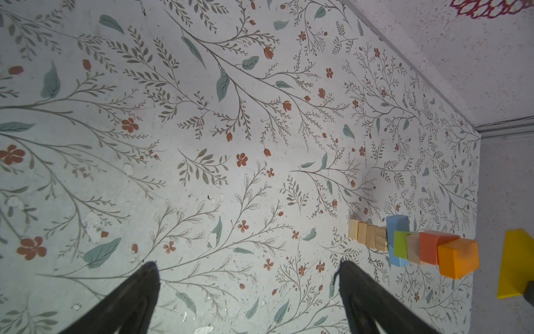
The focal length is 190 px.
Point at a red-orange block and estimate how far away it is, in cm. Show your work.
Position in the image: (431, 238)
Endpoints: (434, 264), (440, 232)
Size in pixels = √((440 - 434)² + (264 - 232)²) = 33 px
Real size ≈ 3.4 cm
Distance = focal length × real size / size in pixels = 190 × 3.4 / 33 = 19.6 cm
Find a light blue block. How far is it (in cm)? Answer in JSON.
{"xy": [397, 223], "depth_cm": 25.4}
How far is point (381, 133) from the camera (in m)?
0.37
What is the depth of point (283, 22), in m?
0.28
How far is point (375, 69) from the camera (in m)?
0.37
